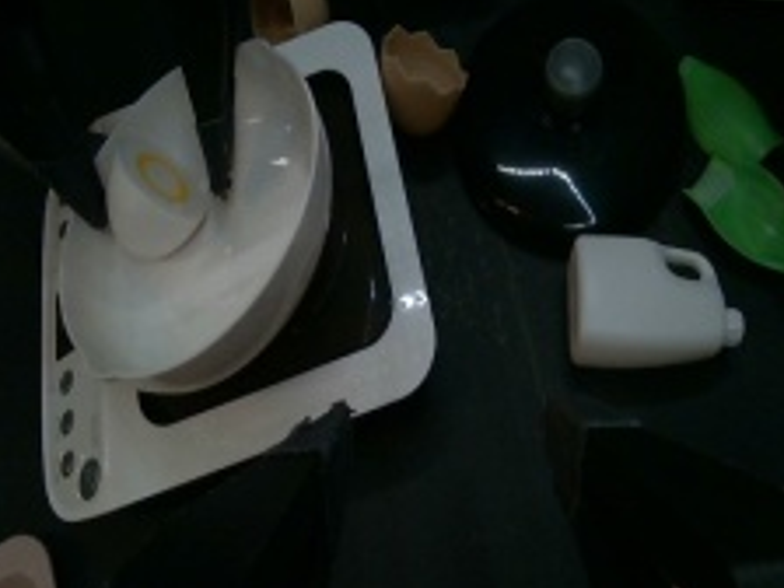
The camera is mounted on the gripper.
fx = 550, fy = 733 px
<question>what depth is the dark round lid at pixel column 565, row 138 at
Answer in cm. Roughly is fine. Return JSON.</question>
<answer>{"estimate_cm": 28}</answer>
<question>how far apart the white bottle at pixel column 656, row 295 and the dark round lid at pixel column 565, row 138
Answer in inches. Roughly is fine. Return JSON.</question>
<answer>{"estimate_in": 3}</answer>
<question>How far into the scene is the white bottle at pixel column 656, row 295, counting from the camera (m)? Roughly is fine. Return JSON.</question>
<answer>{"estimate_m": 0.24}</answer>
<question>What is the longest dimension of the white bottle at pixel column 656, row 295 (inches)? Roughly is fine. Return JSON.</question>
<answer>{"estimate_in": 3}</answer>
